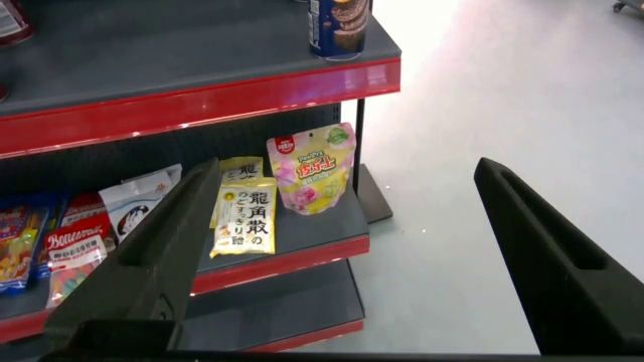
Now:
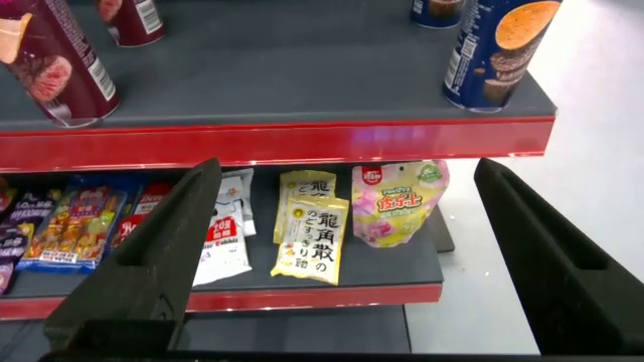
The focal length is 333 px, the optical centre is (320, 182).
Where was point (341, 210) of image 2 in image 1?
[270, 187]
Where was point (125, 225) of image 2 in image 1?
[51, 239]
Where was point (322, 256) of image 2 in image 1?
[256, 231]
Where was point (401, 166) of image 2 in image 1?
[311, 132]
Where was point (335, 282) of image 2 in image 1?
[272, 251]
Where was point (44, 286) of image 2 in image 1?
out of view
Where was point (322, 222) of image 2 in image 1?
[253, 201]
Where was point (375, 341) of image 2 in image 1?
[329, 308]
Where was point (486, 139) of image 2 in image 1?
[352, 83]
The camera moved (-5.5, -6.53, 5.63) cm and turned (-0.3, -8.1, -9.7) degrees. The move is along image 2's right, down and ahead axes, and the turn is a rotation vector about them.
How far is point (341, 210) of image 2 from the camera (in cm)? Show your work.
Same point in image 1: (270, 187)
Lens distortion: small
With the camera's turn undone = (270, 187) rotated by (0.3, 8.1, 9.7) degrees = (317, 181)
Parallax in y = 181 - 210 = -29 px
Pixels from centre = 181 - 182 = -1 px
Depth = (focal length · move down - pixels from centre · move ahead) / parallax = (333 · (-6.53) - (-1) · 5.63) / (-29) = (-2174.49 - (-5.63)) / (-29) = -2168.86 / (-29) = 74.8 cm
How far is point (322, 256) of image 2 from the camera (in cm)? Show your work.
Same point in image 1: (256, 231)
Lens distortion: small
With the camera's turn undone = (256, 231) rotated by (0.3, 8.1, 9.7) degrees = (297, 221)
Parallax in y = 221 - 256 = -35 px
Pixels from centre = 221 - 182 = 39 px
Depth = (focal length · move down - pixels from centre · move ahead) / parallax = (333 · (-6.53) - 39 · 5.63) / (-35) = (-2174.49 - 219.57) / (-35) = -2394.06 / (-35) = 68.4 cm
